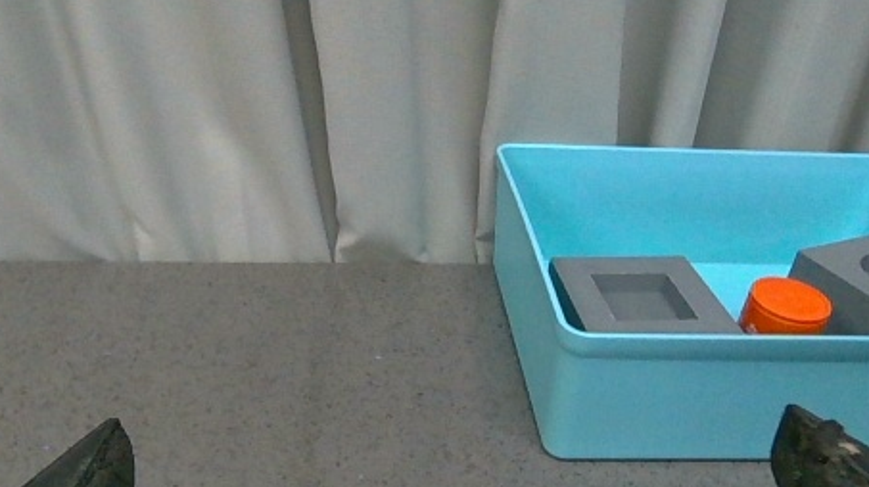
Q: Does the orange cylinder lie closer than 30 inches to the tips of the claw?
1. No 2. Yes
A: 2
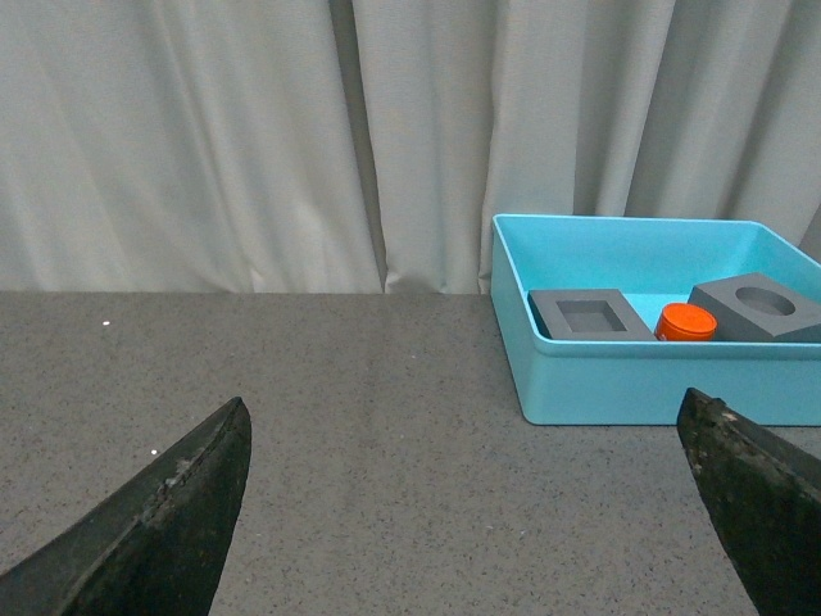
Q: Does the box at (571, 381) lie closer than 6 inches to the tips of the claw?
1. Yes 2. No
A: 2
